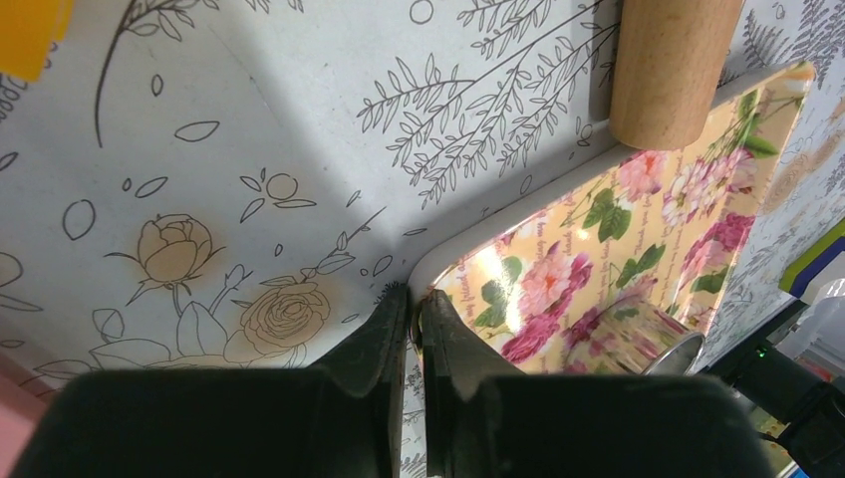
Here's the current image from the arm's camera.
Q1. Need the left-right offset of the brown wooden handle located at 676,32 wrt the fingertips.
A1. right by 7.2 centimeters

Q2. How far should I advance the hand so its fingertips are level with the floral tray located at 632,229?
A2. approx. 5.4 centimeters

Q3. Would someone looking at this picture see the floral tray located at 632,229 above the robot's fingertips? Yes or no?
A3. yes

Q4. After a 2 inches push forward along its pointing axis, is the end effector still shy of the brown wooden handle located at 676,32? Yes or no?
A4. no

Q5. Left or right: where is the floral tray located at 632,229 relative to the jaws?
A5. right

